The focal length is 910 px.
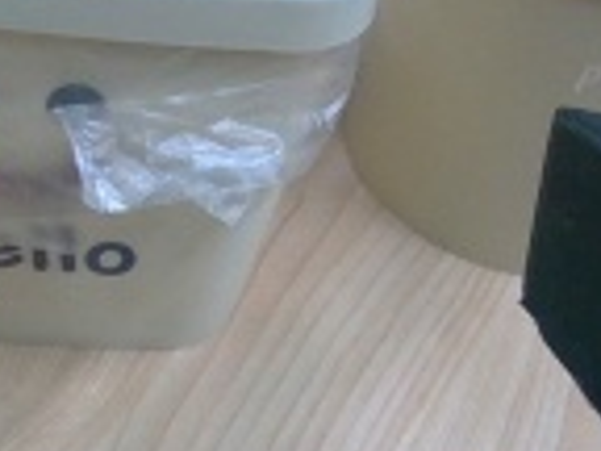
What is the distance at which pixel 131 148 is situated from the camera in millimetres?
208

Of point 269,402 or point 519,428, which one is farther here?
point 519,428

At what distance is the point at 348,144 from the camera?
0.384 meters

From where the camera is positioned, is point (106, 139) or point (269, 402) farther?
point (269, 402)

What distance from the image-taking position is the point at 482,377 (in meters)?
0.327

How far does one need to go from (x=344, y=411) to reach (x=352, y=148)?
4.77 inches

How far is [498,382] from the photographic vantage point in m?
0.327

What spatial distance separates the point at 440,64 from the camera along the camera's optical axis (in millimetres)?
320

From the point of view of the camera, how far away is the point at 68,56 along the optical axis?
0.644 feet

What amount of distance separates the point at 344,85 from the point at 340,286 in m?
0.121

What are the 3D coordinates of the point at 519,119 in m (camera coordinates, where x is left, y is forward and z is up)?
(-0.071, 0.314, 0.036)

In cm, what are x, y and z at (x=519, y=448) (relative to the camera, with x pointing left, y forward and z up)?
(-6.8, 31.1, -7.1)

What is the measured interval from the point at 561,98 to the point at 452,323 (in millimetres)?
89

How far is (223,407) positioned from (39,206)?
0.315ft

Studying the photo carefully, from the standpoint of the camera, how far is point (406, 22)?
1.084 ft

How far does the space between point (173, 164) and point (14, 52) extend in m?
0.046

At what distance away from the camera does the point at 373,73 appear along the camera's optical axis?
1.168 ft

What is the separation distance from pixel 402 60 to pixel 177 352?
13.3 centimetres

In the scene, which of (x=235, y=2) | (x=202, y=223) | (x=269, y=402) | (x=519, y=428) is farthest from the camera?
(x=519, y=428)

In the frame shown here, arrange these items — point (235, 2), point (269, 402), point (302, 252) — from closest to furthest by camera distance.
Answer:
point (235, 2), point (269, 402), point (302, 252)

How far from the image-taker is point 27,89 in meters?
0.203

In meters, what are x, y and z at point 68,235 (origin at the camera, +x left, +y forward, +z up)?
(0.064, 0.245, -0.003)
